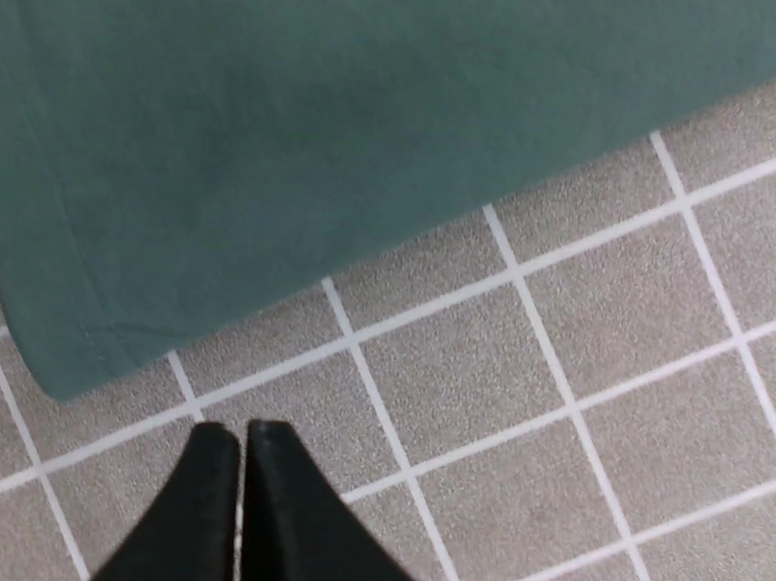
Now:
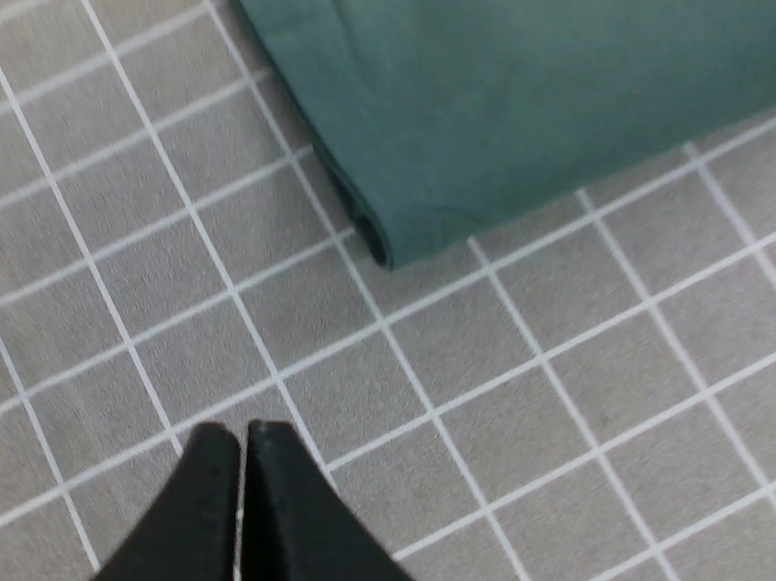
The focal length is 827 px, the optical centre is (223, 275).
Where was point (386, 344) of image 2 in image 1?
[514, 304]
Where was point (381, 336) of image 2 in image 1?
[509, 292]
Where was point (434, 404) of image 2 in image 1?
[573, 394]
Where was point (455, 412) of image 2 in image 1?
[602, 407]
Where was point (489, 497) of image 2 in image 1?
[632, 525]
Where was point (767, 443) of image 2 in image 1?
out of view
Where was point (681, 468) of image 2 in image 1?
out of view
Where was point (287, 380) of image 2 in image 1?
[366, 345]
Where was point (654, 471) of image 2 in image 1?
out of view
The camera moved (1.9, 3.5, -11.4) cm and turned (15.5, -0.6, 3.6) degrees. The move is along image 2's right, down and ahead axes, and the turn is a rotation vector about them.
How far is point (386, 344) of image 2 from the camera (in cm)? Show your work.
Match in image 1: (514, 304)
Lens distortion: small
Without the rotation = (514, 304) rotated by (-15.5, 0.6, -3.6) degrees = (546, 516)
Parallax in y = 516 − 344 = 172 px
Pixels from centre = 516 − 275 = 241 px
Depth = (focal length × move down − pixels from centre × move ahead) / parallax = (827 × 3.5 − 241 × (-11.4)) / 172 = (2894.5 − (-2747.4)) / 172 = 5641.9 / 172 = 32.8 cm
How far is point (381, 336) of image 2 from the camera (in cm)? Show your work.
Match in image 1: (509, 292)
Lens distortion: small
Without the rotation = (509, 292) rotated by (-15.5, 0.6, -3.6) degrees = (538, 504)
Parallax in y = 504 − 336 = 168 px
Pixels from centre = 504 − 275 = 229 px
Depth = (focal length × move down − pixels from centre × move ahead) / parallax = (827 × 3.5 − 229 × (-11.4)) / 168 = (2894.5 − (-2610.6)) / 168 = 5505.1 / 168 = 32.8 cm
